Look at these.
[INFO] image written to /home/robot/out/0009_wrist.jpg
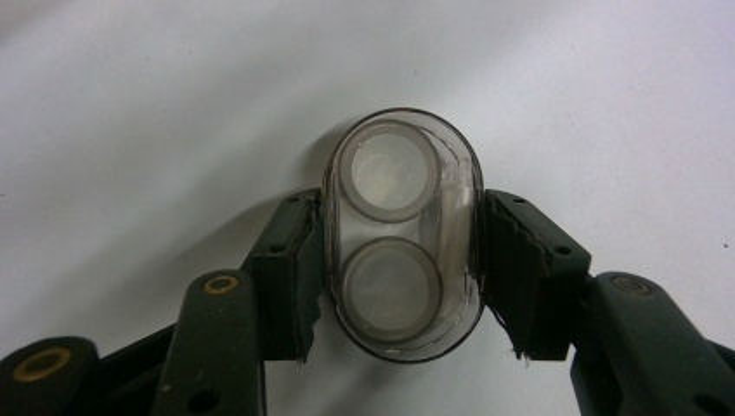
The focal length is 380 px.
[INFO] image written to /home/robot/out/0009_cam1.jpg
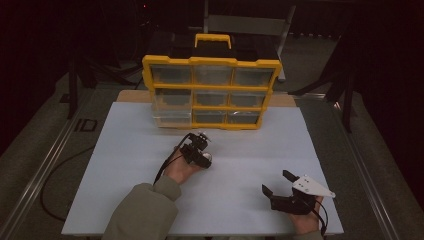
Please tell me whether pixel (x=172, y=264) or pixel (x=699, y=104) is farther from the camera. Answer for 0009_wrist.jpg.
pixel (x=699, y=104)
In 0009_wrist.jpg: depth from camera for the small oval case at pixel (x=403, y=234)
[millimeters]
85
